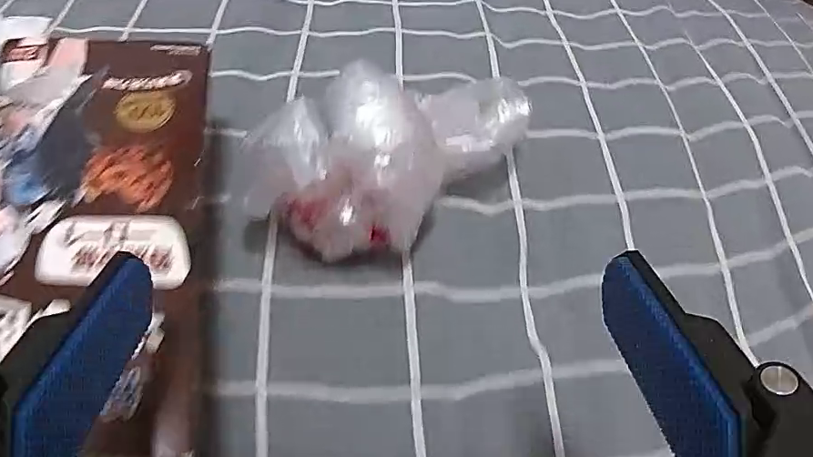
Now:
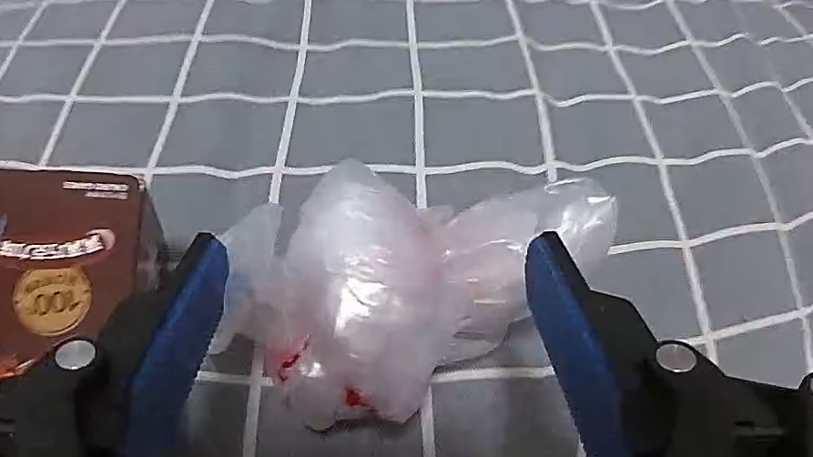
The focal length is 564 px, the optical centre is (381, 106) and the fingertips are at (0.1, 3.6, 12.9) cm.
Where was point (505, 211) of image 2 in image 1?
[459, 99]
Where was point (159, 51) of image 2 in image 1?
[198, 0]
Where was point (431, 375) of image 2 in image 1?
[425, 213]
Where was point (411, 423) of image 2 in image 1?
[411, 253]
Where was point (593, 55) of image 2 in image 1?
[535, 16]
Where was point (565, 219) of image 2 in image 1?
[499, 109]
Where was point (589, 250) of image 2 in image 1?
[510, 130]
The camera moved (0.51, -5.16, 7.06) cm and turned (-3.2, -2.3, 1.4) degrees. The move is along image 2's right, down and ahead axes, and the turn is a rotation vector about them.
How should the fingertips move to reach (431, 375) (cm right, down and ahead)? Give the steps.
In image 1: (425, 213)
Lens distortion: too large to triangulate
Depth by eye ≈ 13.6 cm
Right of the camera ≈ 1.3 cm
Down from the camera ≈ 7.1 cm
From the fingertips = (right, down, depth) − fingertips = (1.3, 7.1, 13.6) − (0.1, 3.6, 12.9) = (1.2, 3.5, 0.7) cm
Would closing now pinch that exact spot? no
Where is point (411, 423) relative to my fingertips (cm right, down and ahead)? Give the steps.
In image 1: (411, 253)
Lens distortion: too large to triangulate
Depth by eye ≈ 13.7 cm
Right of the camera ≈ 0.8 cm
Down from the camera ≈ 8.7 cm
From the fingertips = (right, down, depth) − fingertips = (0.8, 8.7, 13.7) − (0.1, 3.6, 12.9) = (0.7, 5.1, 0.8) cm
Would closing now pinch that exact spot? no
